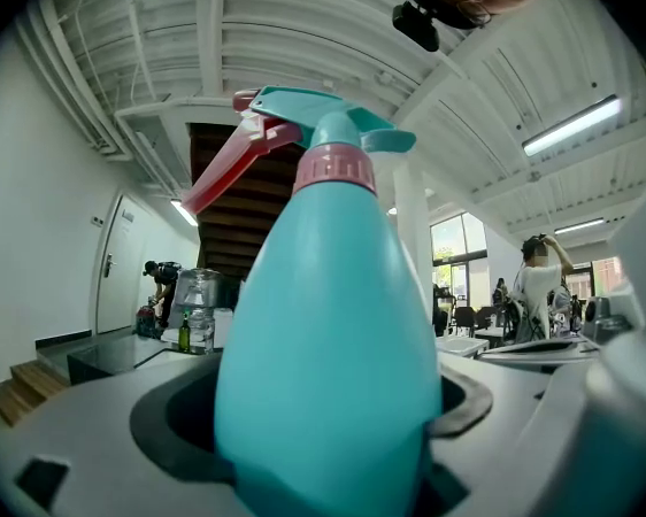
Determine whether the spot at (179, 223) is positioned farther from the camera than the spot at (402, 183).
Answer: Yes
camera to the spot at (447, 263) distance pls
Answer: Around 614cm
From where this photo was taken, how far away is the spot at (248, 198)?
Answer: Around 214cm
